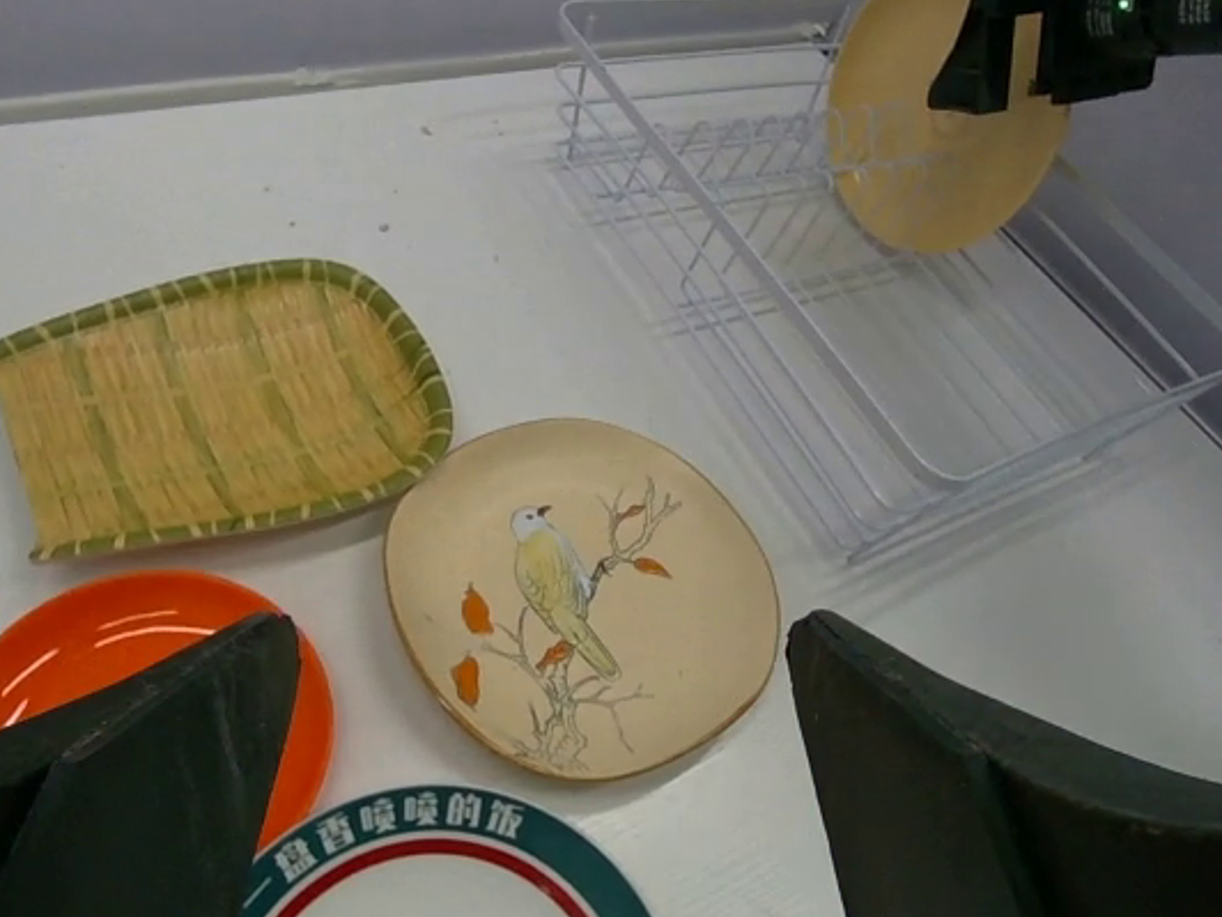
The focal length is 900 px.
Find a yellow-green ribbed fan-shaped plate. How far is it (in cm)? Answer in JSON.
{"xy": [267, 394], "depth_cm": 48.3}
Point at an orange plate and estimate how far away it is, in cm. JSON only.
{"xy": [104, 630], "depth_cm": 39.2}
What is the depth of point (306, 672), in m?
0.401
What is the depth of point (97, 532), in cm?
39.5
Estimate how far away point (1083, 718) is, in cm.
50.7
